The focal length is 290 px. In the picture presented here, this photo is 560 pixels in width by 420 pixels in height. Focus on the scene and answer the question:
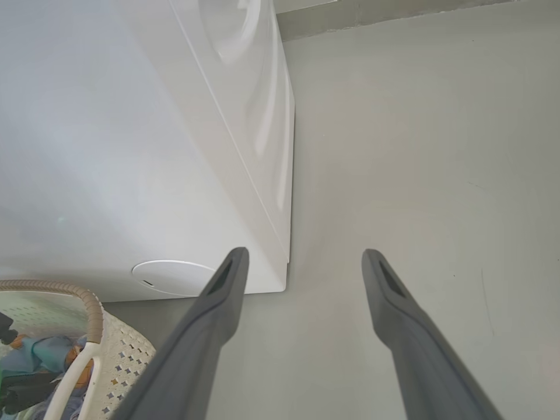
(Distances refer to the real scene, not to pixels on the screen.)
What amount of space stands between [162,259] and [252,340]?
0.586ft

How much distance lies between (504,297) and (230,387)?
34.2cm

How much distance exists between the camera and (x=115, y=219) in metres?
0.220

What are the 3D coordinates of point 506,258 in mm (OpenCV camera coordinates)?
(264, 57, 316)

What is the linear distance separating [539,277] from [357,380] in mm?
237

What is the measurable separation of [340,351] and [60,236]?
304mm

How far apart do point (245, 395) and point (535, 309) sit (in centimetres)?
35.0

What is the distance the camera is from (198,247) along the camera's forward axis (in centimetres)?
25.6

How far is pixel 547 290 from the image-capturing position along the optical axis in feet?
0.977

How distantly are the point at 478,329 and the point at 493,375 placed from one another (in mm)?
47

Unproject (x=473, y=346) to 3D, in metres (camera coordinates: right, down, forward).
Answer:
(0.215, 0.152, 0.303)

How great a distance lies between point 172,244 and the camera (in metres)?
0.254

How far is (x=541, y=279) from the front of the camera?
0.986ft

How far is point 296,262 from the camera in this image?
384 mm

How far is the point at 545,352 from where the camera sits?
0.934ft

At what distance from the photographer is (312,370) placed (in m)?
0.341

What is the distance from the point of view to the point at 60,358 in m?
0.376

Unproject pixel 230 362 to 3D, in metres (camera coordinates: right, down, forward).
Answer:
(-0.064, 0.199, 0.376)
